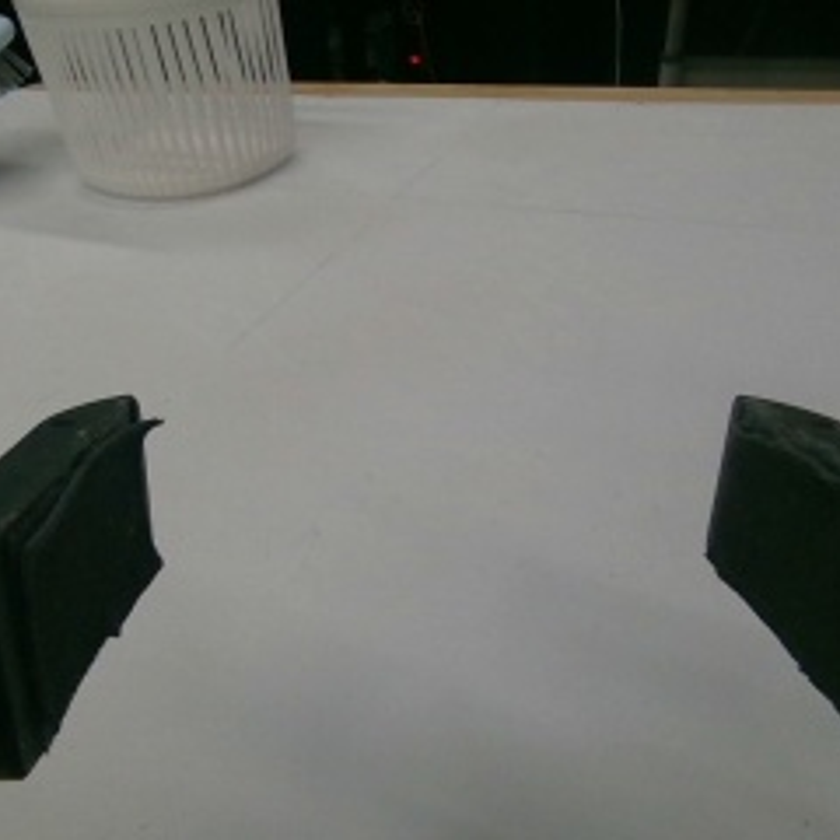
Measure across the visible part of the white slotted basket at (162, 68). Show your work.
True span ≈ 11.5 cm
Edge pixels: (50, 98), (288, 98)
Span in pixels = 288 - 50 = 238 px
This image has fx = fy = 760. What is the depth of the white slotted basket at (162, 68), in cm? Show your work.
Depth = focal length * true span / span in pixels = 760 * 11.5 / 238 = 36.7 cm
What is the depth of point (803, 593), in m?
0.085
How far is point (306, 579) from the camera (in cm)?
17.9
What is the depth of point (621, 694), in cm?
14.8
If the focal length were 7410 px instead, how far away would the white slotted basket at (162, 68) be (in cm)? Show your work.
Depth = focal length * true span / span in pixels = 7410 * 11.5 / 238 = 358.0 cm
